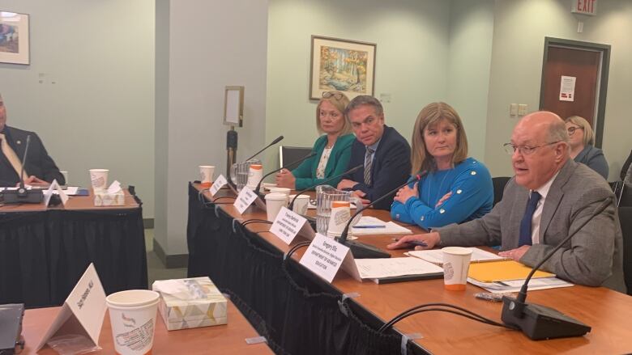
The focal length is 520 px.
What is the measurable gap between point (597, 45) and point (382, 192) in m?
4.48

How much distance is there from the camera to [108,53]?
4.91 m

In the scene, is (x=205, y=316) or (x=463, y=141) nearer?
(x=205, y=316)

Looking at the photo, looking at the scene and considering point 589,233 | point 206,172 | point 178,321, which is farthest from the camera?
point 206,172

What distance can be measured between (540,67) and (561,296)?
16.2 ft

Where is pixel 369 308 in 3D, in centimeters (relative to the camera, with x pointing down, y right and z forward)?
(30, 12, 121)

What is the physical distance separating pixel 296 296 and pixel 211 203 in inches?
43.0

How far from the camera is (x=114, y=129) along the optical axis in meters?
5.02

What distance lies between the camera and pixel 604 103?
19.6 feet

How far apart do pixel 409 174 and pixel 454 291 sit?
1.54 metres

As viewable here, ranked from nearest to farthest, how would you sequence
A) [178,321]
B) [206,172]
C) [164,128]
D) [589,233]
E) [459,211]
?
[178,321], [589,233], [459,211], [206,172], [164,128]

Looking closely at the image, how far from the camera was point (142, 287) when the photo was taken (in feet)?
9.08

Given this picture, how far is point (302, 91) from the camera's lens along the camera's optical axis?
5336 mm

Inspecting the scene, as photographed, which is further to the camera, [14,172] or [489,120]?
[489,120]

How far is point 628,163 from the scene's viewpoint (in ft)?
19.5

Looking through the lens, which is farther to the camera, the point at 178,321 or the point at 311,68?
the point at 311,68

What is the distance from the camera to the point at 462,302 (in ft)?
4.14

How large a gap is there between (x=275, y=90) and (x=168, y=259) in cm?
208

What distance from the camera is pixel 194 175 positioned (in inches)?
160

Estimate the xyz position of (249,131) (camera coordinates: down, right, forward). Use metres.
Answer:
(-0.37, -0.53, 4.18)

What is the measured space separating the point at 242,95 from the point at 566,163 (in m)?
2.54

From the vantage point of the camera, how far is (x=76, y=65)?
481 centimetres

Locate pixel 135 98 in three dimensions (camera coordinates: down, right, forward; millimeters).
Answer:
(-767, -1741, 5055)
